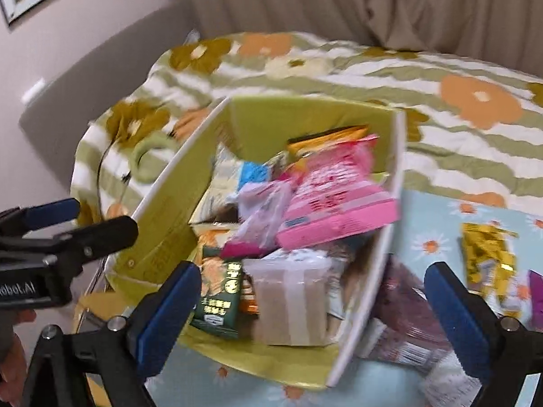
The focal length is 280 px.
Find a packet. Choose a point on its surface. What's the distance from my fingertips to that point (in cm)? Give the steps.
Where the fingertips would meet: pixel (311, 263), depth ≈ 12.9 cm
Packet: pixel (336, 202), depth ≈ 24.6 cm
Forward = object depth - fingertip depth = 24.6 - 12.9 = 11.7 cm
Right of the fingertips ≈ 2.2 cm
Down from the fingertips ≈ -2.2 cm
Distance = sqrt(forward^2 + right^2 + down^2) = sqrt(11.7^2 + 2.2^2 + (-2.2)^2) = 12.1 cm
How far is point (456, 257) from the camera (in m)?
0.31
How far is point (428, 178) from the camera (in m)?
0.62
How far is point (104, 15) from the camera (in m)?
0.84
